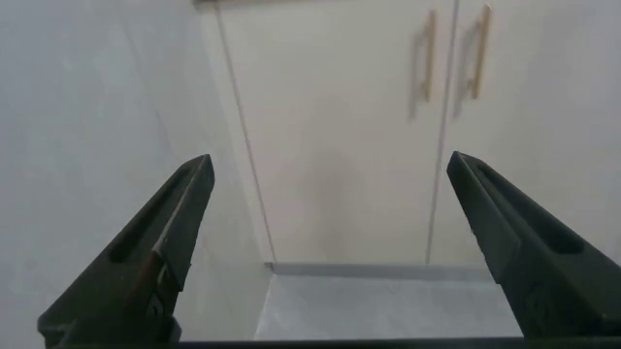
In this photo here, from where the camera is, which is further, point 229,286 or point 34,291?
point 229,286

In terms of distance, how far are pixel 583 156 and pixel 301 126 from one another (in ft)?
1.879

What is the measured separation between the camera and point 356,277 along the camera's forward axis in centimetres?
95.1

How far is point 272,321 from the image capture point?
2.831 ft

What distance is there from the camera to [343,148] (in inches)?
26.61

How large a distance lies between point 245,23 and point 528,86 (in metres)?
0.523

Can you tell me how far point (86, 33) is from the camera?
0.369 meters

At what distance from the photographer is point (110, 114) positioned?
39.2 cm

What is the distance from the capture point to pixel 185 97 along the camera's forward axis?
1.770ft

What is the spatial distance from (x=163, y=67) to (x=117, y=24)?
0.086 m

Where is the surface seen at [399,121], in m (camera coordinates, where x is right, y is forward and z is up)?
(0.181, 0.631, 0.115)

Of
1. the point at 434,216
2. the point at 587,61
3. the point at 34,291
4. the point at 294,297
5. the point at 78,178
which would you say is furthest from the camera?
the point at 294,297

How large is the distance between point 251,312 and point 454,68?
2.339 ft

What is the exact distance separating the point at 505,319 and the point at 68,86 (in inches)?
39.09

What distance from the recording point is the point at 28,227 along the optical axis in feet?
0.970

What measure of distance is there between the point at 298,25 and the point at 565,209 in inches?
27.42

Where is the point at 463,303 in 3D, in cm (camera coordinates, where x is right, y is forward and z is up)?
(41.6, 84.4, -33.4)

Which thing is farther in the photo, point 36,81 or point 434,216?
point 434,216

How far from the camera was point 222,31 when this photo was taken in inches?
22.79

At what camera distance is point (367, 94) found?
61.0 cm

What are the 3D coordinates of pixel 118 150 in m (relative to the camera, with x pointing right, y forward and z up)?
(-0.241, 0.403, 0.037)

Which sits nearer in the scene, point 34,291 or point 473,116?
point 34,291

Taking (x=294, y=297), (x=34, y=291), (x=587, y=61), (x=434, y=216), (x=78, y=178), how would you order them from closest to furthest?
(x=34, y=291) → (x=78, y=178) → (x=587, y=61) → (x=434, y=216) → (x=294, y=297)
